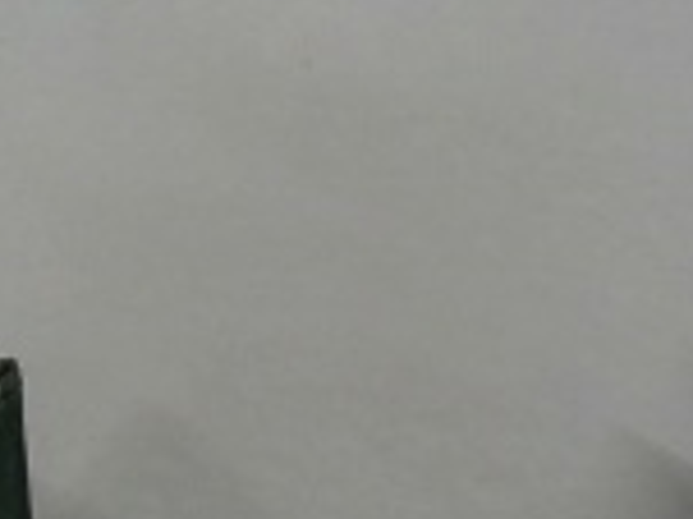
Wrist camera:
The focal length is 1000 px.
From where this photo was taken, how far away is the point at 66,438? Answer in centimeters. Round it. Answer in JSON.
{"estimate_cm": 11}
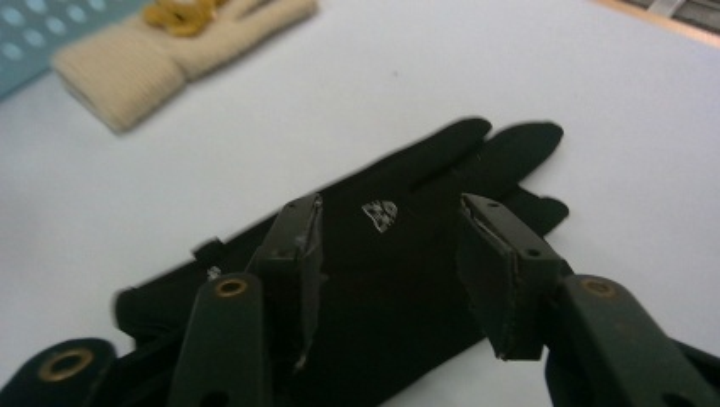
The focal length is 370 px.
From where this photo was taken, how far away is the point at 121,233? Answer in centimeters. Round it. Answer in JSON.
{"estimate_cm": 19}
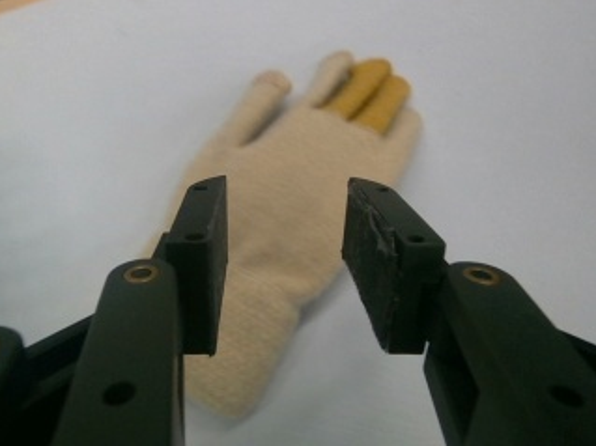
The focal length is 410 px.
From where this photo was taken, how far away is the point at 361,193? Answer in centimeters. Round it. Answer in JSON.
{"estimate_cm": 10}
